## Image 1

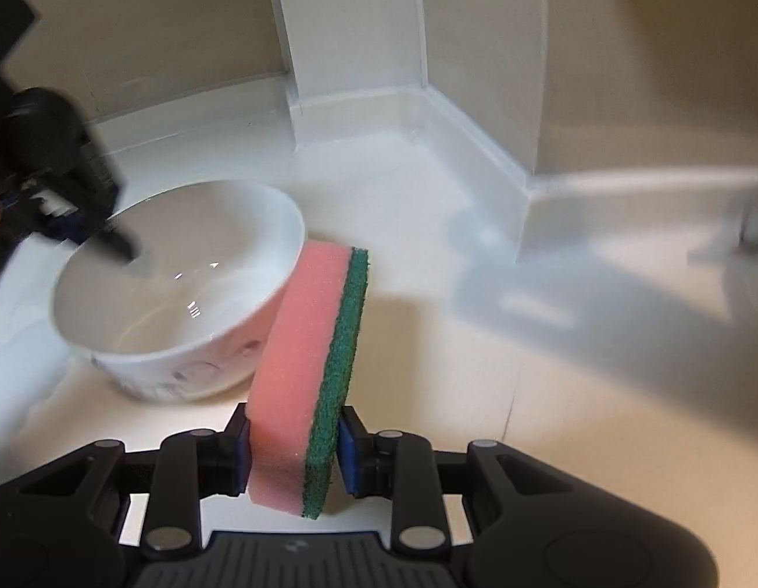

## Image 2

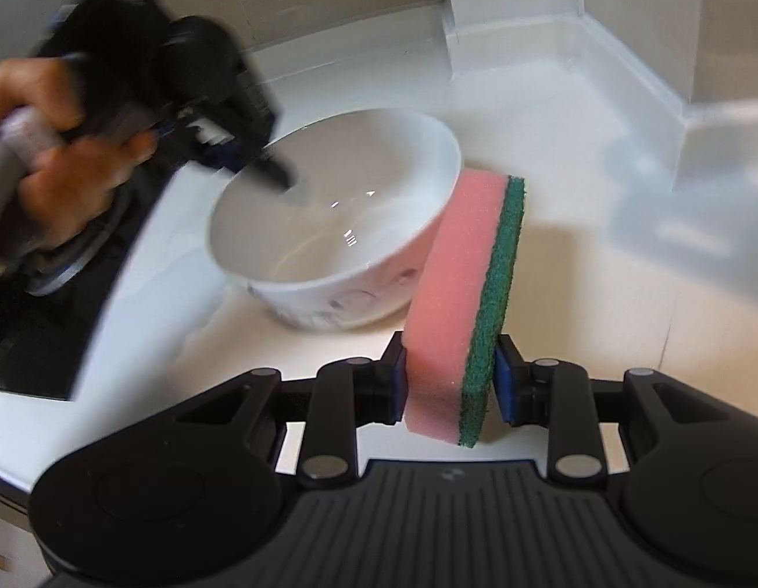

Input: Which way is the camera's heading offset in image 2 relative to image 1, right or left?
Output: Left.
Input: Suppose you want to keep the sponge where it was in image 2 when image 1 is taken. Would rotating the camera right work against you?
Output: Yes.
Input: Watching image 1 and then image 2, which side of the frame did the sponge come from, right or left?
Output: Left.
